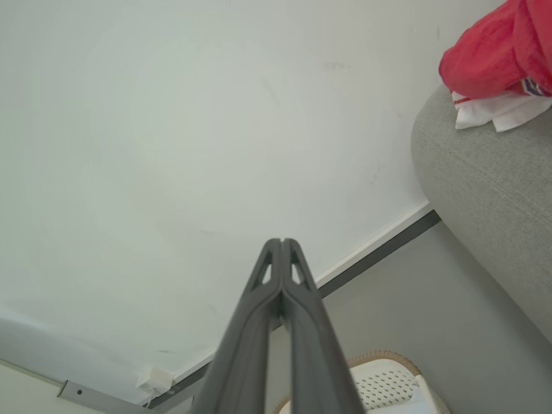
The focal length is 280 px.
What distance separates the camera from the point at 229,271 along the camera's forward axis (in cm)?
71.5

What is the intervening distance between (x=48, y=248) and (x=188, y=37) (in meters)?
0.584

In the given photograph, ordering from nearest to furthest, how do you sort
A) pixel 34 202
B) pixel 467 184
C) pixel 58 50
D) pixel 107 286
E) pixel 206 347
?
pixel 467 184 < pixel 58 50 < pixel 34 202 < pixel 107 286 < pixel 206 347

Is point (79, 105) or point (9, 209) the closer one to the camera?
point (79, 105)

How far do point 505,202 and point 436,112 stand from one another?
0.170 meters

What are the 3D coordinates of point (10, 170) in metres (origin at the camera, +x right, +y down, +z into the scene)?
(-0.533, -0.073, 0.569)

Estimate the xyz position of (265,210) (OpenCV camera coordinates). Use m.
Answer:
(-0.023, 0.007, 0.627)

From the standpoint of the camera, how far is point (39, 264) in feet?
2.282

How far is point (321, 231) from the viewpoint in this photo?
2.165 ft

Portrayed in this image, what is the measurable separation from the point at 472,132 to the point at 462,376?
391 millimetres

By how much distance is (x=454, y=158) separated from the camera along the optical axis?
0.993 feet

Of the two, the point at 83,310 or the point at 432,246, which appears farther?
the point at 83,310

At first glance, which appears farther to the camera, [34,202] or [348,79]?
[34,202]

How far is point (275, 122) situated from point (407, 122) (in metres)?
0.249

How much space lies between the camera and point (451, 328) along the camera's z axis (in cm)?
47.9

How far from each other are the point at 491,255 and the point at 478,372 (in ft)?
0.885

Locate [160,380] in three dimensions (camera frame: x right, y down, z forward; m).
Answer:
(-0.390, 0.583, 0.908)

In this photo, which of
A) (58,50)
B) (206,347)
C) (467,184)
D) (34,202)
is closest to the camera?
(467,184)

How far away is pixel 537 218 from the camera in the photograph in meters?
0.203

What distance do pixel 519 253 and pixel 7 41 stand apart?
743 mm

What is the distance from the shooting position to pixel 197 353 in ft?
2.921

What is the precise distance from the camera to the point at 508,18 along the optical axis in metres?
0.214

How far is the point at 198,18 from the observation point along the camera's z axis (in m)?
0.454
